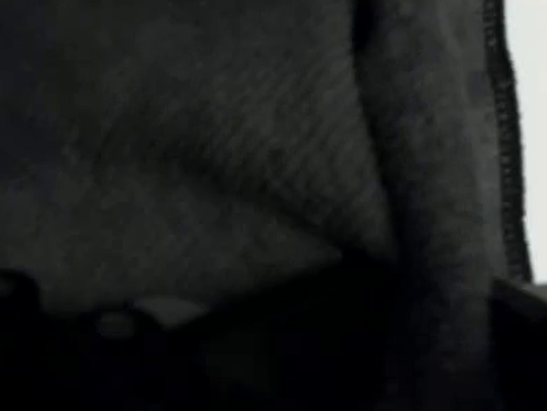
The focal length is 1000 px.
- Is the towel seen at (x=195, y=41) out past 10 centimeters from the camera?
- yes
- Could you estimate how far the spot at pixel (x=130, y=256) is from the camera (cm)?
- 15.2 centimeters
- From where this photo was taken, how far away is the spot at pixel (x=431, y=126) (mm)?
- 151 millimeters
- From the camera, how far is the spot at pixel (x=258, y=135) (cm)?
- 15.1 centimeters
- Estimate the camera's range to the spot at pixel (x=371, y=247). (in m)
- 0.150 meters
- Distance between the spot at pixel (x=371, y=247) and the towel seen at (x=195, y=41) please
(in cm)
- 4.5 centimeters
